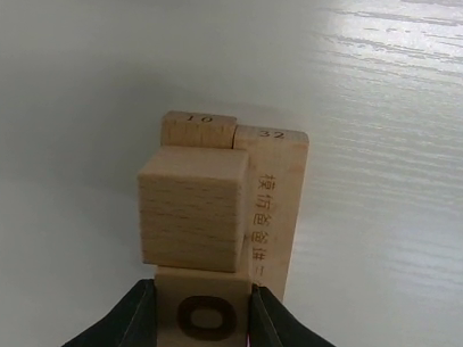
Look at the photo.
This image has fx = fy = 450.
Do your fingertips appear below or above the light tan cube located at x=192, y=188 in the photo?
below
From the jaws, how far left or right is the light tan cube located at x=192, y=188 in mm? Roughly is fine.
2 to the left
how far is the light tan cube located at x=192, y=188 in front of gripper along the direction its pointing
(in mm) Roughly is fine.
9
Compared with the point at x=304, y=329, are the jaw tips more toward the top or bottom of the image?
top
